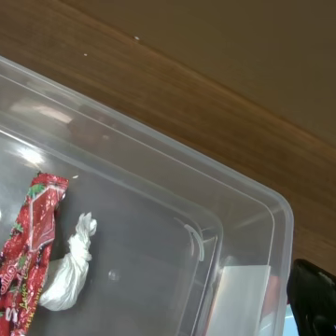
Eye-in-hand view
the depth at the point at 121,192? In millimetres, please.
Estimated at 305 millimetres.
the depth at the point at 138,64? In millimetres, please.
Estimated at 384 millimetres.
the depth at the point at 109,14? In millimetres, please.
Estimated at 372 millimetres.
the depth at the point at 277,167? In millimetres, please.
Estimated at 389 millimetres.
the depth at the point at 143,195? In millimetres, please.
Estimated at 311 millimetres.
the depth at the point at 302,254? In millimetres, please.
Estimated at 350 millimetres.
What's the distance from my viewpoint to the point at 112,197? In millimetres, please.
Roughly 300 millimetres.
